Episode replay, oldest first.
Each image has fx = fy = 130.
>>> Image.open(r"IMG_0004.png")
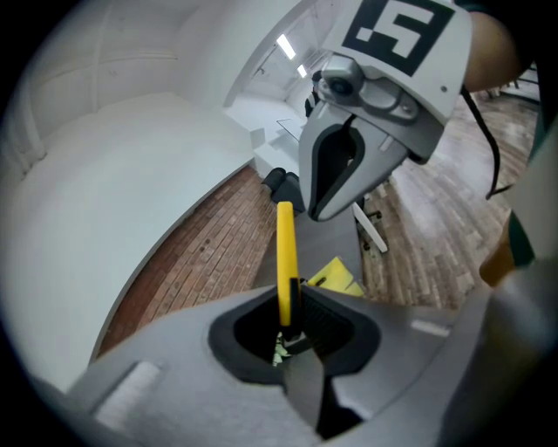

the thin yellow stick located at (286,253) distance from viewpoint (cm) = 11.1
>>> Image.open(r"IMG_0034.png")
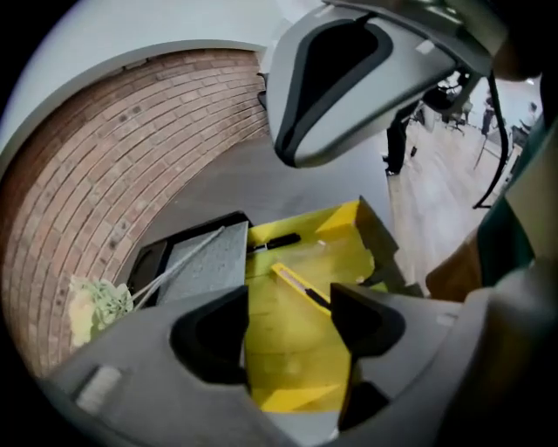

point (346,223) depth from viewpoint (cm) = 18.7
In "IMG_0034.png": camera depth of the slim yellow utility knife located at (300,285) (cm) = 14.7
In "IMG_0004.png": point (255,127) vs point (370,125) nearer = point (370,125)
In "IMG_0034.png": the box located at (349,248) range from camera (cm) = 16.7
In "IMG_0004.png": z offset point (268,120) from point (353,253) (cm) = 181.0
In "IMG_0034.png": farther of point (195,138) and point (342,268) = point (195,138)
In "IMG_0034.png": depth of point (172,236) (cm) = 17.5
